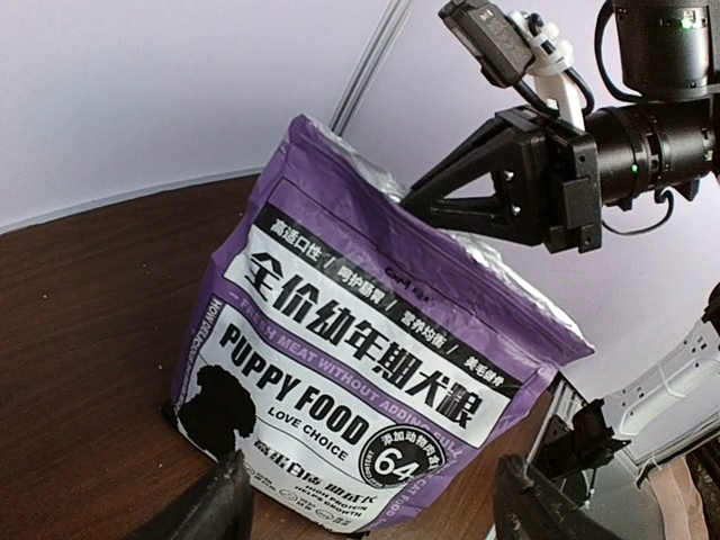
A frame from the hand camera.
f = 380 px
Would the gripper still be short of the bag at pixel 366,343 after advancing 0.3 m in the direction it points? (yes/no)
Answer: No
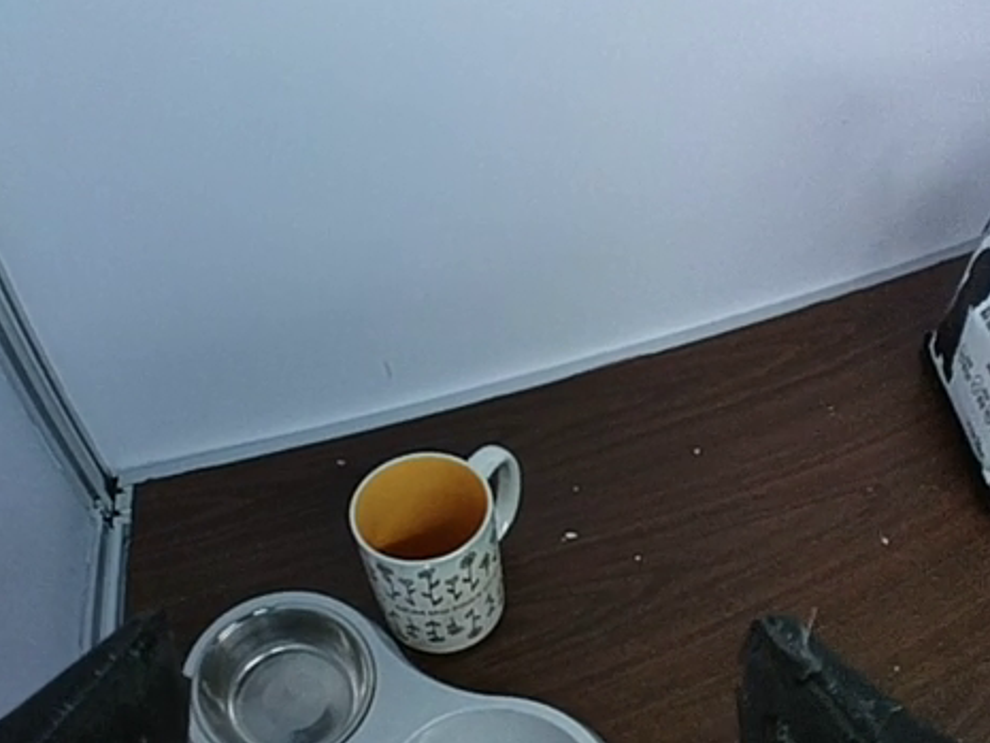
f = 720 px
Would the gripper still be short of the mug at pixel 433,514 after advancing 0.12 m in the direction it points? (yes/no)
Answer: Yes
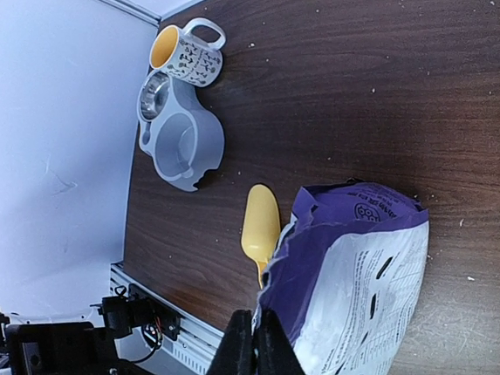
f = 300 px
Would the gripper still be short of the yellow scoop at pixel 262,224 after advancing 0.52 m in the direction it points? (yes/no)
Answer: No
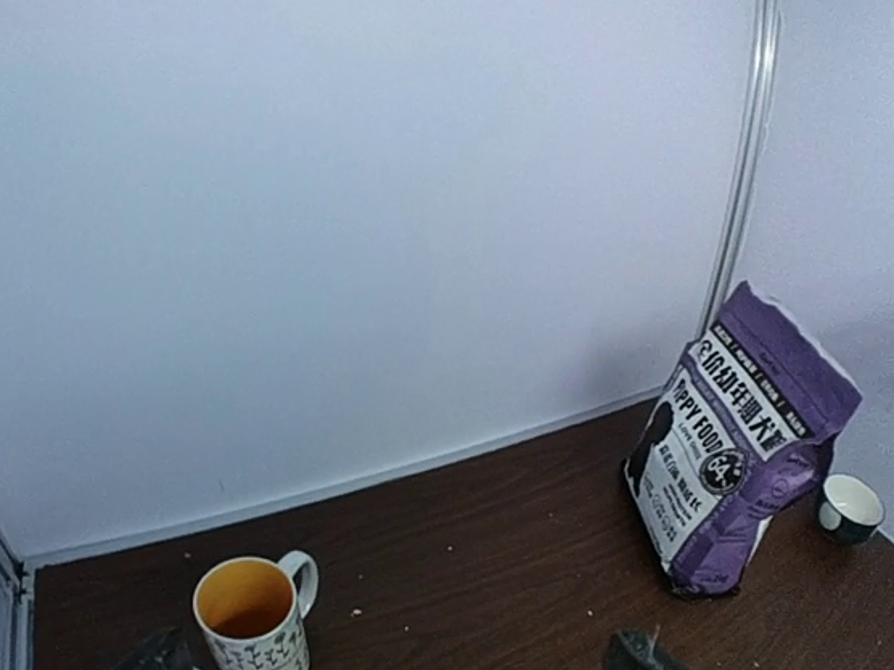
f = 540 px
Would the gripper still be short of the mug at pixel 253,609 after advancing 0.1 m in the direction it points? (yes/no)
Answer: Yes
